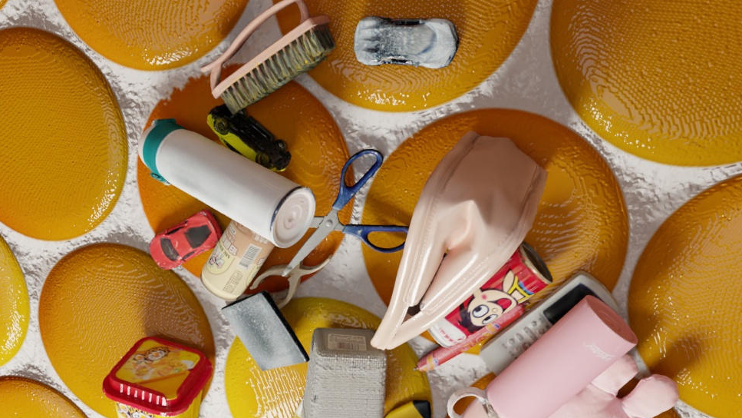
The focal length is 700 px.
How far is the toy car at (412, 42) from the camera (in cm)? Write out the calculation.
Edges: (353, 41), (458, 44)
Physical size ≈ 10.5 cm
Size in the image = √((458 - 353)² + (44 - 41)²) = 105 px
Distance = focal length · physical size / size in the image = 700 · 10.5 / 105 = 70.0 cm
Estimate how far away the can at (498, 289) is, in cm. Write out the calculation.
Edges: (442, 346), (539, 256)
Physical size ≈ 14.1 cm
Size in the image = √((539 - 442)² + (346 - 256)²) = 132 px
Distance = focal length · physical size / size in the image = 700 · 14.1 / 132 = 74.8 cm
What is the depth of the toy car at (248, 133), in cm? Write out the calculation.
Edges: (211, 109), (286, 168)
Physical size ≈ 10.6 cm
Size in the image = √((286 - 211)² + (168 - 109)²) = 95 px
Distance = focal length · physical size / size in the image = 700 · 10.6 / 95 = 78.1 cm
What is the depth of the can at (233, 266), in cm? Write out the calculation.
Edges: (254, 232), (215, 296)
Physical size ≈ 8.7 cm
Size in the image = √((254 - 215)² + (296 - 232)²) = 75 px
Distance = focal length · physical size / size in the image = 700 · 8.7 / 75 = 81.2 cm
